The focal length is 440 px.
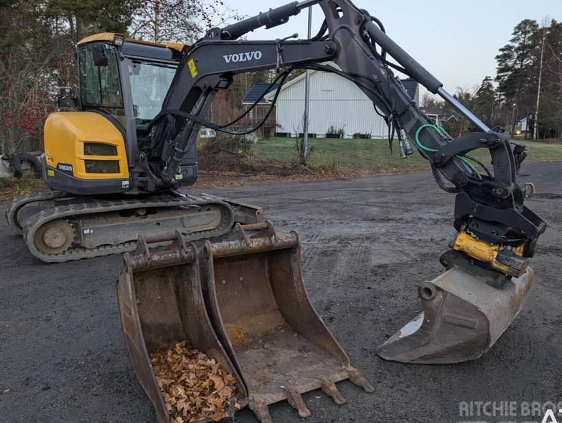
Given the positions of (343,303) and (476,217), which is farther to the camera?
(343,303)

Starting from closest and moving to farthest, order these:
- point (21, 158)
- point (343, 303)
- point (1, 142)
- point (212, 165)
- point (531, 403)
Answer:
point (531, 403) < point (343, 303) < point (21, 158) < point (1, 142) < point (212, 165)

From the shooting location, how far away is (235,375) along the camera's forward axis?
105 inches

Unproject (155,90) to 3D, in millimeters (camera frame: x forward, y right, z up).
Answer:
(5802, -1645, 1591)

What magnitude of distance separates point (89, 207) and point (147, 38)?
999cm

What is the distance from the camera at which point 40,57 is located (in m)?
11.9

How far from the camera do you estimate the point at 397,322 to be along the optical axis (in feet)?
12.1

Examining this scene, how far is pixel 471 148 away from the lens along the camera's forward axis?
9.59ft

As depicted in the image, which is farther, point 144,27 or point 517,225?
point 144,27

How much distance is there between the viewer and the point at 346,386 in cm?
283

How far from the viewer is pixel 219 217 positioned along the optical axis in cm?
667

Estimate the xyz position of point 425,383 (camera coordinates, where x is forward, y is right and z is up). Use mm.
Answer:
(2849, 944, -1125)

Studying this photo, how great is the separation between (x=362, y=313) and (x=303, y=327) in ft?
2.59

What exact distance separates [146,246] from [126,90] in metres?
3.34

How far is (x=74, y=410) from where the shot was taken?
2593 mm

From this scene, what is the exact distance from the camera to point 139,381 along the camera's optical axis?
2.71m

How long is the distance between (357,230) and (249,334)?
12.5 ft

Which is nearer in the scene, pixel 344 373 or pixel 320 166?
pixel 344 373

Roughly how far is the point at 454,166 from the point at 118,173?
415cm

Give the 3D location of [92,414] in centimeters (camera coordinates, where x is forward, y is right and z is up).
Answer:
(256, -108, -117)

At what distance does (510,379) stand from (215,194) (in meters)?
8.26

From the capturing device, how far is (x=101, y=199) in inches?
235

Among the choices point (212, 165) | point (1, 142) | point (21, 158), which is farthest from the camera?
point (212, 165)
